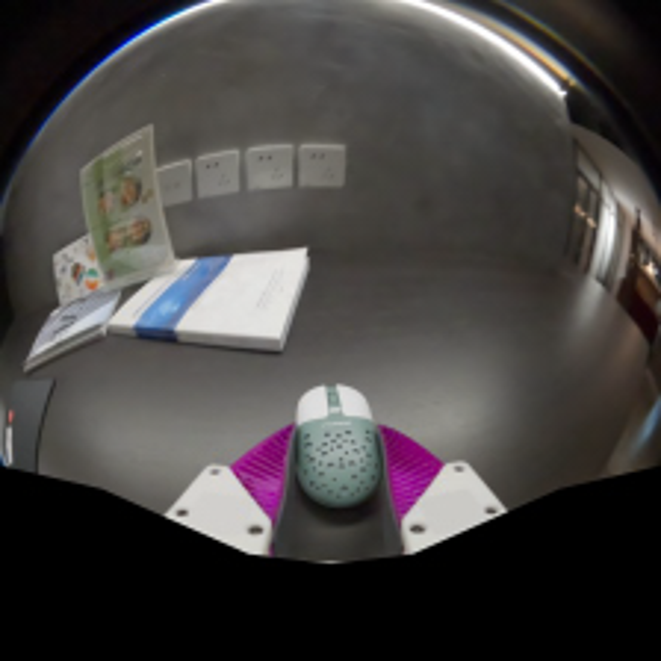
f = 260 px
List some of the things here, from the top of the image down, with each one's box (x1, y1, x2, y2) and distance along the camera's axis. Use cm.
1. white wall socket: [245, 145, 295, 189]; 41.1 cm
2. white wall socket: [298, 145, 345, 189]; 42.7 cm
3. white wall socket: [195, 150, 239, 198]; 39.1 cm
4. white wall socket: [156, 159, 192, 207]; 37.9 cm
5. white book with blue band: [109, 248, 310, 351]; 33.4 cm

